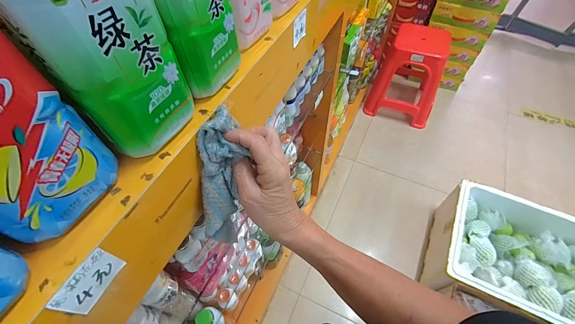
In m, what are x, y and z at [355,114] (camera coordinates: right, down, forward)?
(0.467, -0.325, 1.879)

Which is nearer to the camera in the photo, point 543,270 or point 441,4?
point 543,270

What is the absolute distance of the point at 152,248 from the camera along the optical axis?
0.296 meters

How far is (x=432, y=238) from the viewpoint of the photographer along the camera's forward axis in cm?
132.1

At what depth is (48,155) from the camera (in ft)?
0.620

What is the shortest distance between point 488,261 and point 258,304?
92.2 centimetres

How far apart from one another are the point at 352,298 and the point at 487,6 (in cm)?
180.5

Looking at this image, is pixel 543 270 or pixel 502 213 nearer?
pixel 543 270

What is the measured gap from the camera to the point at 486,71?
2094 mm

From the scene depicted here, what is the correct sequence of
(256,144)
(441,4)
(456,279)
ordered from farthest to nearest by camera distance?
(441,4) → (456,279) → (256,144)

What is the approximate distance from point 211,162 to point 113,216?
0.106 metres

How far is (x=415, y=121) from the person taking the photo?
176.5cm

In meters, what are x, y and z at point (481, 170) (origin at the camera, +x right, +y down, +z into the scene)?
(1.137, 0.048, 1.606)

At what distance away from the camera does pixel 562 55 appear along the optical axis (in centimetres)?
201.6

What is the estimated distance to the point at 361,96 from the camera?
6.333ft

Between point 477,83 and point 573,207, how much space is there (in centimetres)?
96.7

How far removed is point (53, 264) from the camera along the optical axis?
0.694 feet

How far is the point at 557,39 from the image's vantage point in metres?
1.964

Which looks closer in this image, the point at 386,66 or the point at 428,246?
the point at 428,246

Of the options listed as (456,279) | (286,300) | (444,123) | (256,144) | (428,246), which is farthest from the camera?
(444,123)

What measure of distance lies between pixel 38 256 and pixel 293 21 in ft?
1.327

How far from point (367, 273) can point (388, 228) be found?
3.905 feet

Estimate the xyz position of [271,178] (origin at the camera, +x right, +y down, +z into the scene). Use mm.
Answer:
(-17, 17, 294)
